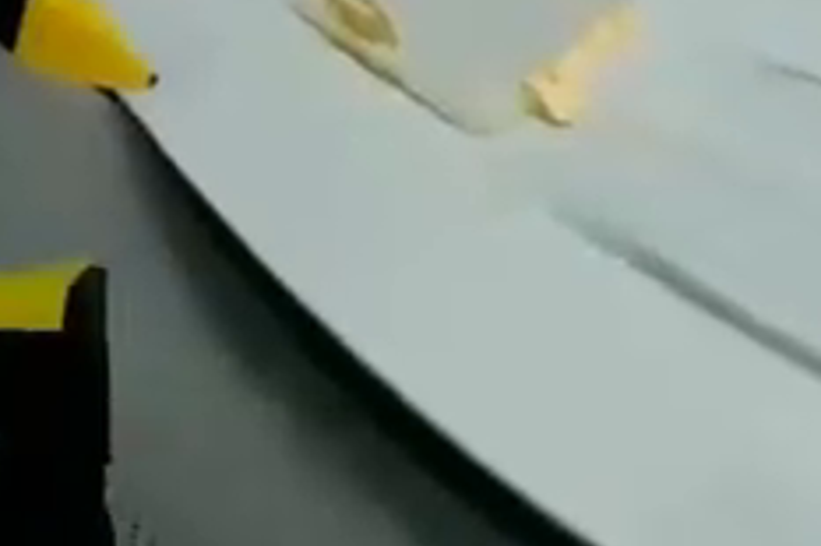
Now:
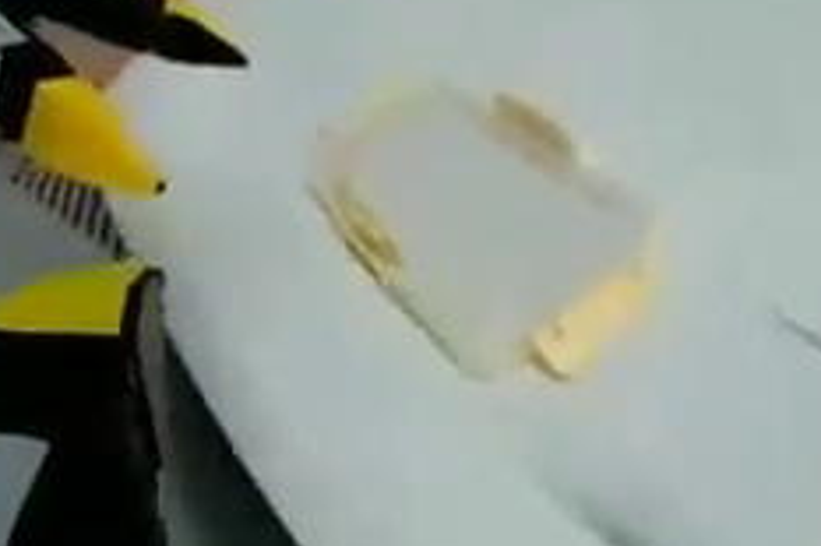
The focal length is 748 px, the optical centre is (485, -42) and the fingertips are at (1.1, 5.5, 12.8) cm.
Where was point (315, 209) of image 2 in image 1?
[298, 21]
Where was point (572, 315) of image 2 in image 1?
[566, 66]
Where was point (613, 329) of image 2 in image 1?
[606, 80]
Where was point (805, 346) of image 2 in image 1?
[798, 83]
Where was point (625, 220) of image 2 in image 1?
out of view
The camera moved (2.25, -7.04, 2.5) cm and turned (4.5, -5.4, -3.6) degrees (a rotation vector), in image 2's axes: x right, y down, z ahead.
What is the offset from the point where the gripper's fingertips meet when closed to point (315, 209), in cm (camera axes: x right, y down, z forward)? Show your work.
In image 1: (298, 21)
Lens distortion: too large to triangulate
Estimated depth ≈ 35.9 cm
Right of the camera ≈ -8.7 cm
Down from the camera ≈ 12.8 cm
Offset = (right, down, depth) - fingertips = (-8.7, 12.8, 35.9) - (1.1, 5.5, 12.8) = (-9.8, 7.3, 23.1) cm
Would closing now pinch that exact spot? no
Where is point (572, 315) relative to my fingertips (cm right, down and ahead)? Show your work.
In image 1: (566, 66)
Lens distortion: too large to triangulate
Estimated depth ≈ 26.8 cm
Right of the camera ≈ 3.4 cm
Down from the camera ≈ 14.0 cm
Offset = (right, down, depth) - fingertips = (3.4, 14.0, 26.8) - (1.1, 5.5, 12.8) = (2.3, 8.5, 14.0) cm
Would closing now pinch that exact spot? no
